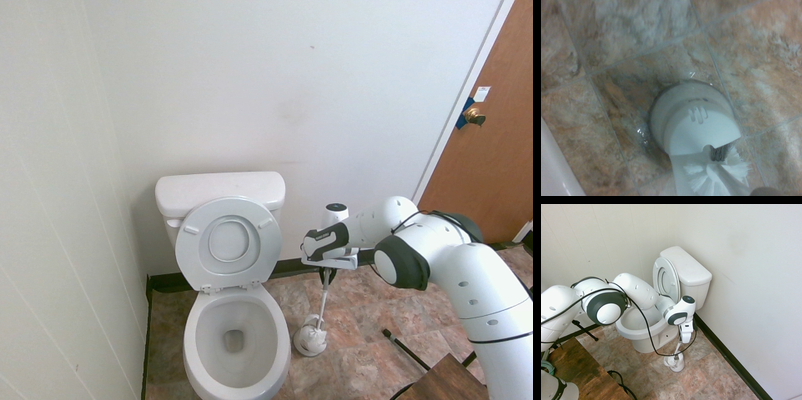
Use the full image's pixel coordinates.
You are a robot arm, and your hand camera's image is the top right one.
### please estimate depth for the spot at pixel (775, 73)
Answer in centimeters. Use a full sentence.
The camera sees the spot at pixel (775, 73) at a depth of 54.1 cm.

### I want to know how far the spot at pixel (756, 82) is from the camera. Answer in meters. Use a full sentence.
The depth of the spot at pixel (756, 82) is 0.541 m.

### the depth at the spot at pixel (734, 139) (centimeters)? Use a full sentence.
Seen from the camera, the spot at pixel (734, 139) lies at a depth of 37.7 cm.

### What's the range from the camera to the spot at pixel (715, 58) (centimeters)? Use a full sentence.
The spot at pixel (715, 58) appears at a camera distance of 53.8 cm.

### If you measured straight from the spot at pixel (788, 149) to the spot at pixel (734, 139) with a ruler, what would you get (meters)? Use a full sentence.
Going straight from the spot at pixel (788, 149) to the spot at pixel (734, 139) covers 0.220 m.

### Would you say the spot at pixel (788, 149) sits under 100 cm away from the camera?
Yep.

